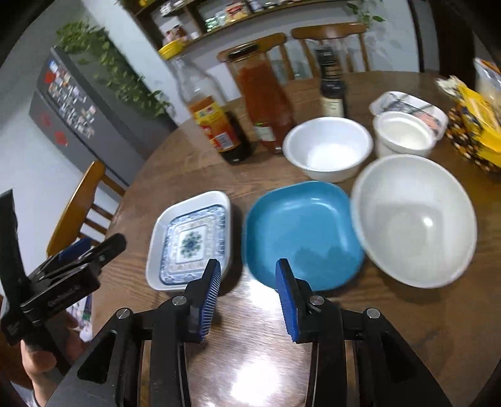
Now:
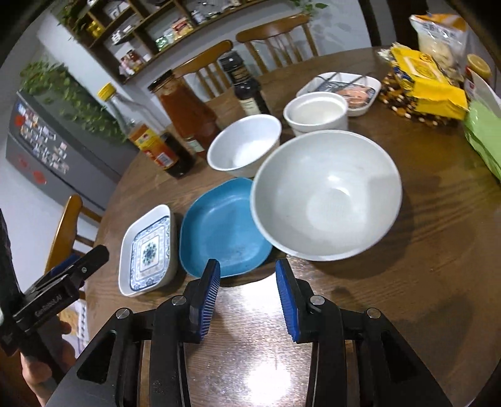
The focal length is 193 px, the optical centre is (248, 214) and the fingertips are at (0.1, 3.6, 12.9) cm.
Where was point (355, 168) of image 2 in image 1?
[436, 200]
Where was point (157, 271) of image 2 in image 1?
[202, 267]
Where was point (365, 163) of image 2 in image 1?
[444, 197]
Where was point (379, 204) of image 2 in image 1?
[453, 239]
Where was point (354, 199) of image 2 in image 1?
[431, 229]
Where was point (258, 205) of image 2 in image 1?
[359, 218]
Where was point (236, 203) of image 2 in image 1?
[311, 208]
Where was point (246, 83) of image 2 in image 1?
[337, 82]
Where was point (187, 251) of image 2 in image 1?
[251, 251]
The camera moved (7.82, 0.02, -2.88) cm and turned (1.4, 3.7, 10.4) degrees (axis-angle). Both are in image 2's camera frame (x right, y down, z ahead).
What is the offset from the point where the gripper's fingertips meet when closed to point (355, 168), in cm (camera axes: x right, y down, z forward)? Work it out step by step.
Same point in image 1: (436, 200)
Lens distortion: too large to triangulate
Depth ≈ 18.3 cm
Right of the camera ≈ 11.6 cm
Down from the camera ≈ -5.0 cm
Offset = (right, down, depth) − fingertips = (11.6, -5.0, 18.3) − (0.1, 3.6, 12.9) = (11.5, -8.6, 5.4) cm
Between the fingers? no
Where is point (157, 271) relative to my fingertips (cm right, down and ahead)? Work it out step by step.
Same point in image 1: (202, 267)
Lens distortion: too large to triangulate
Depth ≈ 26.5 cm
Right of the camera ≈ -14.1 cm
Down from the camera ≈ 8.8 cm
Offset = (right, down, depth) − fingertips = (-14.1, 8.8, 26.5) − (0.1, 3.6, 12.9) = (-14.2, 5.2, 13.6) cm
Between the fingers? no
